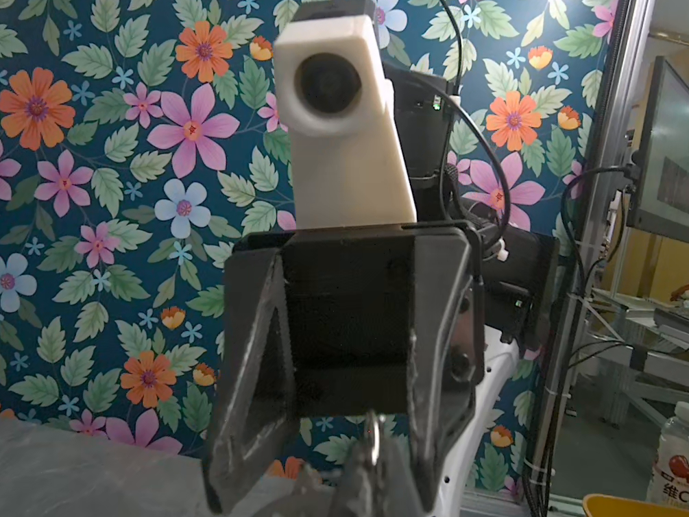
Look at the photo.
Depth reading at the surface at (279, 240) in metres? Reply in plain English.
Looks like 0.206 m.
Depth reading at the surface at (158, 289) in metres? Reply in plain English.
Looks like 0.780 m.
Depth reading at the surface at (31, 94) in metres? Reply in plain English.
Looks like 0.741 m.
Depth reading at the surface at (535, 440) in metres? Reply in plain English.
Looks like 0.737 m.
Depth reading at the surface at (373, 78) in metres? Reply in plain English.
Looks like 0.149 m.
Depth reading at the surface at (25, 86) in metres? Reply in plain English.
Looks like 0.740 m.
What's the depth to the surface at (35, 352) in metres? Reply in plain English.
Approximately 0.806 m.
